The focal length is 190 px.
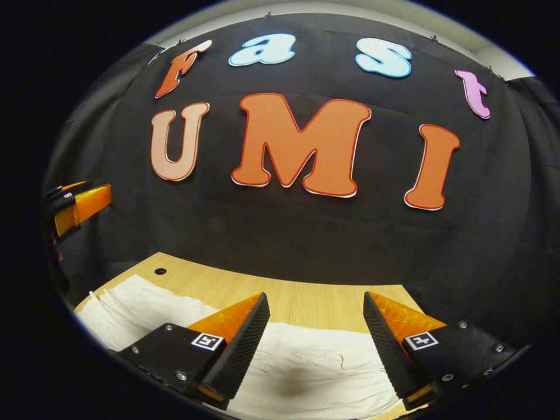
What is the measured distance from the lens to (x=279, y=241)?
63.2 cm

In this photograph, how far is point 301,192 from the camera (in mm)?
567

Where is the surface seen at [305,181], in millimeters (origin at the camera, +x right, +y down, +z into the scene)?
(76, -96, 549)

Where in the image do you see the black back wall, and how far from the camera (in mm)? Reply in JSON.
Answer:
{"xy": [313, 233], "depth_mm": 605}

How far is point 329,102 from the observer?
463 millimetres

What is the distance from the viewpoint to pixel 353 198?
1.797 ft

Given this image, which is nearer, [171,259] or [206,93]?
[206,93]

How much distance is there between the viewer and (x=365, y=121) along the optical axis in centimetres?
46.5

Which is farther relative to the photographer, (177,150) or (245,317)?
(177,150)

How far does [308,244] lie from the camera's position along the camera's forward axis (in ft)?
2.03

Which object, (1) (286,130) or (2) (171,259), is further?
(2) (171,259)

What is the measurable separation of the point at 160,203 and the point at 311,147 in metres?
0.60

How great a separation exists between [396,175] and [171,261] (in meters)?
0.95

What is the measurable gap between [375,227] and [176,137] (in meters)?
0.79

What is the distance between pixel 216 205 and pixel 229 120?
32.2 centimetres

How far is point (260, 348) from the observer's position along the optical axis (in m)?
0.32

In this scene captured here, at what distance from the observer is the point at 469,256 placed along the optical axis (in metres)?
0.42

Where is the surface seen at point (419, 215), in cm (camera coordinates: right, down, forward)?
(48.4, 1.9, 52.1)
